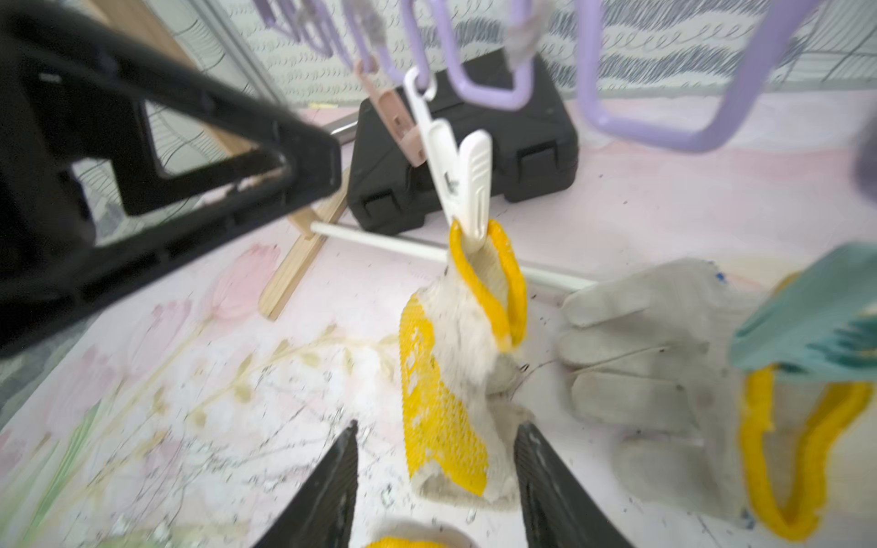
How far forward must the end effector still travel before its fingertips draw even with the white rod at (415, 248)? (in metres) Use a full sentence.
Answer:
Projected onto the approach axis, the distance from the fingertips to the white rod at (415, 248) comes to 0.219m.
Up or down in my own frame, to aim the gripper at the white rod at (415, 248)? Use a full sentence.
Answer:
For pointing at the white rod at (415, 248), the required vertical shift in the gripper's frame is down.
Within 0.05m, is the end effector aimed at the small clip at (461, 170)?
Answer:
nope
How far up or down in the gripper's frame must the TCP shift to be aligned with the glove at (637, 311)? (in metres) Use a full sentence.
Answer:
The gripper's vertical error to the glove at (637, 311), expressed in its own frame, is 0.037m down.
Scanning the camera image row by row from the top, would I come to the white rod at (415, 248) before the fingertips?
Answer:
Yep.
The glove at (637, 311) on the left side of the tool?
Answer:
nope
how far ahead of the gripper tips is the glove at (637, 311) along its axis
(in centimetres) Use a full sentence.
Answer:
The gripper's remaining advance to be level with the glove at (637, 311) is 12.3cm.
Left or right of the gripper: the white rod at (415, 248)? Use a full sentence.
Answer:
In this image, the white rod at (415, 248) sits on the gripper's left.
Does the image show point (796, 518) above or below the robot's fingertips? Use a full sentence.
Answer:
In the image, point (796, 518) is below the robot's fingertips.
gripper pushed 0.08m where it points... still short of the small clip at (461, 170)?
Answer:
nope
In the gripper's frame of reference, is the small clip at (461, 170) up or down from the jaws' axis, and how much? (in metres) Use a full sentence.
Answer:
The TCP, moving up or down in the gripper frame to center on the small clip at (461, 170), needs to go 0.066m up.
